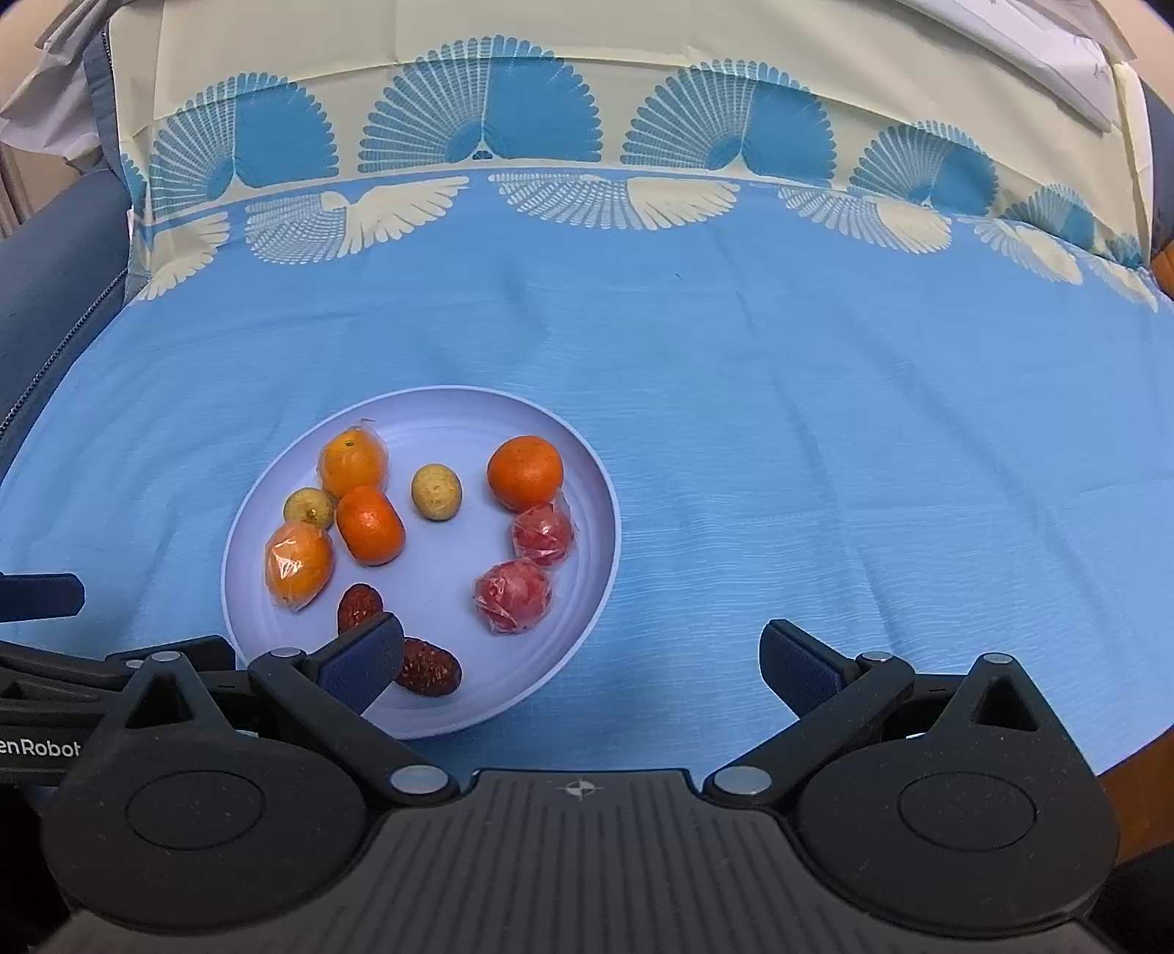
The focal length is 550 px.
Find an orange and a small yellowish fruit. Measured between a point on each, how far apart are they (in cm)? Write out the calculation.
Orange: at (523, 472), depth ~ 26.3 cm
Small yellowish fruit: at (434, 485), depth ~ 26.5 cm
Offset in the image plane ~ 4.6 cm
Depth offset = 26.5 - 26.3 = 0.2 cm
Total distance = sqrt(offset in the image plane**2 + depth offset**2) = sqrt(4.6**2 + 0.2**2) = 4.6 cm
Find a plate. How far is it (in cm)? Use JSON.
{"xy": [454, 428], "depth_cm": 30.7}
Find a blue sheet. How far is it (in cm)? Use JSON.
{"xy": [923, 459], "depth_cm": 29.9}
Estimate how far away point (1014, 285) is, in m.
0.463
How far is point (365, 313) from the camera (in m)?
0.401
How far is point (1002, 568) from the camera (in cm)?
24.6
